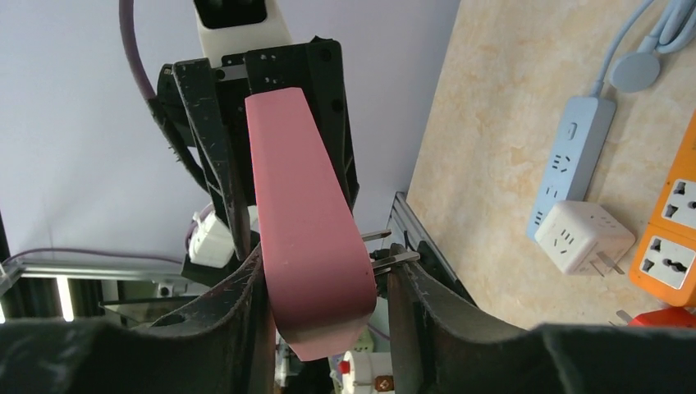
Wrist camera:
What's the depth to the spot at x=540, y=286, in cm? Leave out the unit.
45.1

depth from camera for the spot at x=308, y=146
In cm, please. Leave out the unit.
14.1

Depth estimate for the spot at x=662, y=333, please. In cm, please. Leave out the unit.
3.4

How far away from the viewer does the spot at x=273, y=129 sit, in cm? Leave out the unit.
15.1

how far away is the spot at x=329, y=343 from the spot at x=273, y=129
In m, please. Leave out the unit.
0.088

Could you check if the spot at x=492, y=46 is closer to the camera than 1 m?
yes

